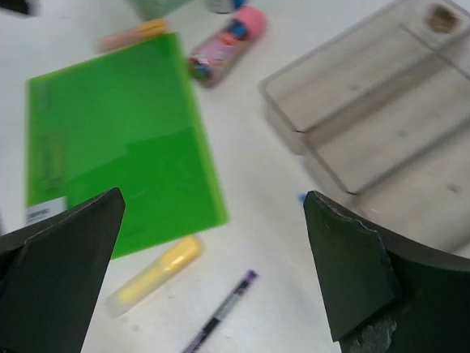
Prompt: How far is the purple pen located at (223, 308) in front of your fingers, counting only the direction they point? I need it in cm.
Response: 0.8 cm.

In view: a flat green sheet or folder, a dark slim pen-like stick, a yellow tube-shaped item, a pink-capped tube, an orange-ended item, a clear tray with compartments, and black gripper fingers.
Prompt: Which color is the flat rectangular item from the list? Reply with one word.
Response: Green

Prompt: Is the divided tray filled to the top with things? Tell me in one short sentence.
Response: No, the part of the tray in view looks mostly empty.

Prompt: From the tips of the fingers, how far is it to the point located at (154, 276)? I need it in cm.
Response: 22.7 cm.

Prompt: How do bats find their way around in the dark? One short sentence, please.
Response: Many bats make high-pitched calls and listen for the echoes.

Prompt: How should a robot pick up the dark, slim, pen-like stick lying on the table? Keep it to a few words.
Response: Pinch it across the middle

